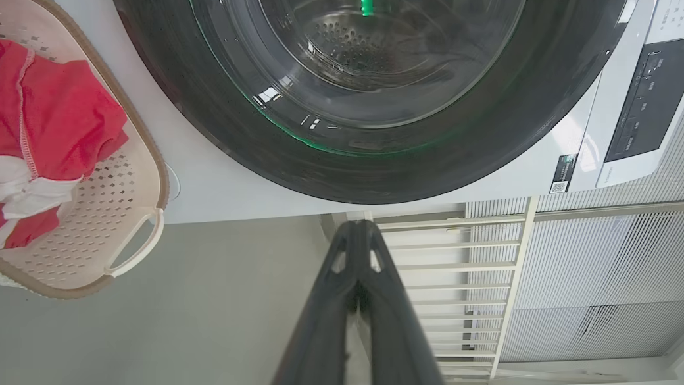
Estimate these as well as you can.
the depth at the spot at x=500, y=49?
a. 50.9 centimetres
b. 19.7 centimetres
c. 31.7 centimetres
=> c. 31.7 centimetres
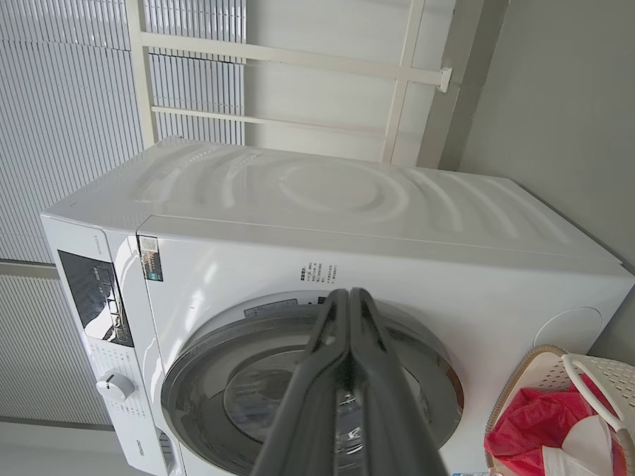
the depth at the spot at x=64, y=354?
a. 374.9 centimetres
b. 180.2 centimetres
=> b. 180.2 centimetres
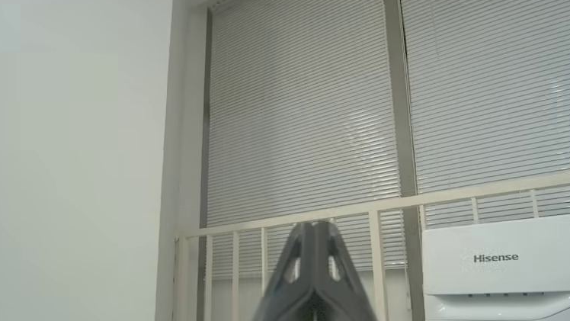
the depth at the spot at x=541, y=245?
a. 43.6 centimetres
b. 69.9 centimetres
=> a. 43.6 centimetres
